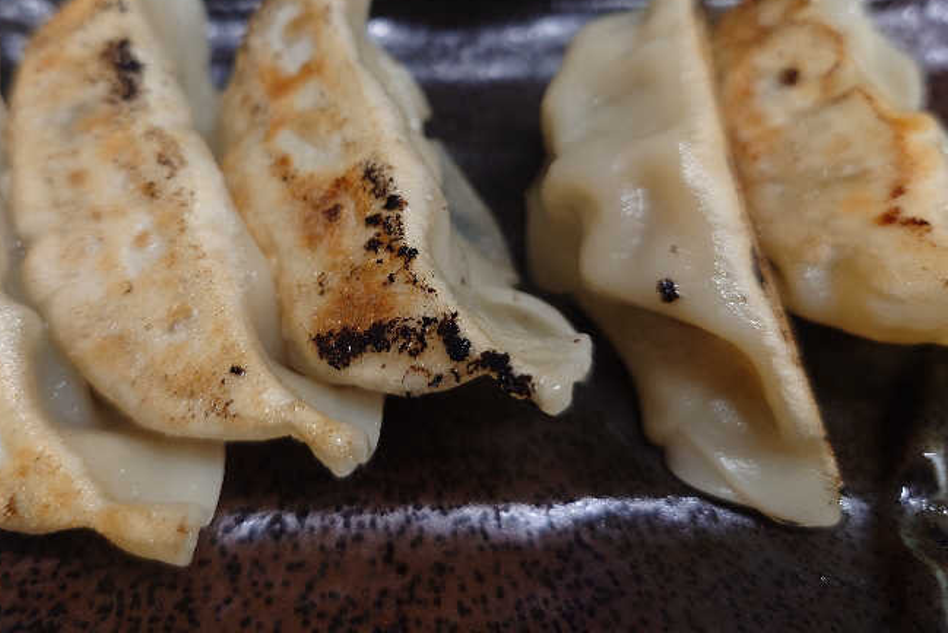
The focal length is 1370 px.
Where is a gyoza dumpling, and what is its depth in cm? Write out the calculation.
Pixel: (154, 222)
Edge pixels: (70, 3), (237, 437)
Apparent span = sqrt((237 - 70)^2 + (437 - 3)^2) = 465 px
Actual span ≈ 6.3 cm
Distance = focal length * actual span / apparent span = 1370 * 6.3 / 465 = 18.6 cm
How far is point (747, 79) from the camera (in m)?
0.21
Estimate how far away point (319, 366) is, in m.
0.18
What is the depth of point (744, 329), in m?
0.19
